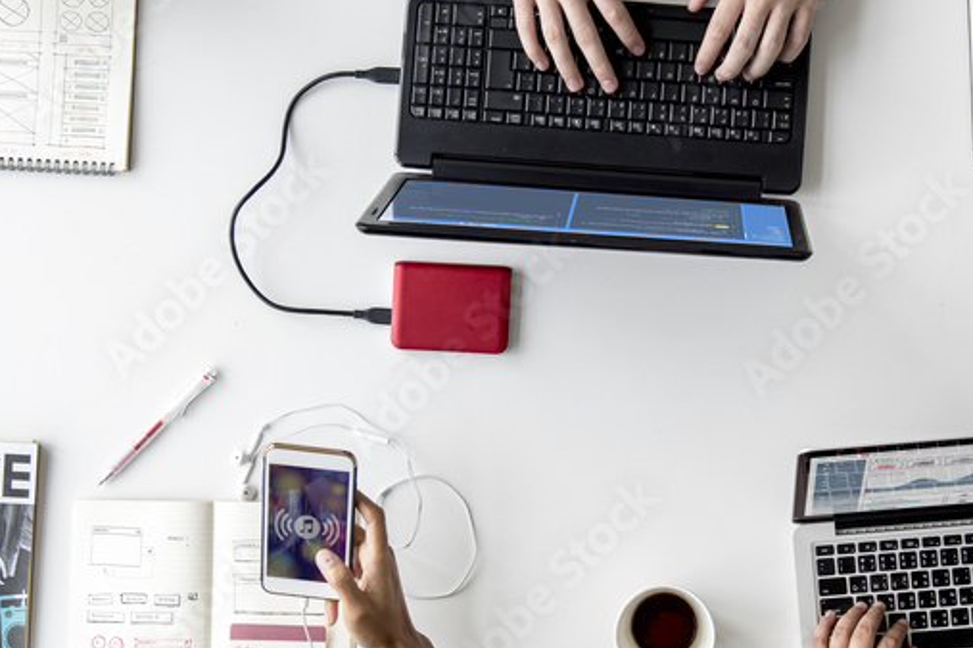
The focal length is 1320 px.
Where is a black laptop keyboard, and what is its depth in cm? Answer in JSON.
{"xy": [534, 98], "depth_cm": 120.6}
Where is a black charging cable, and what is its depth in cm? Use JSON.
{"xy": [277, 163], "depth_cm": 124.1}
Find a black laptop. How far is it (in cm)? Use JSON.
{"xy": [590, 135], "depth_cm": 120.4}
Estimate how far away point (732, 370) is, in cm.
123.8
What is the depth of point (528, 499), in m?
1.232
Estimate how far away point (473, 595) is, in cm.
122.2
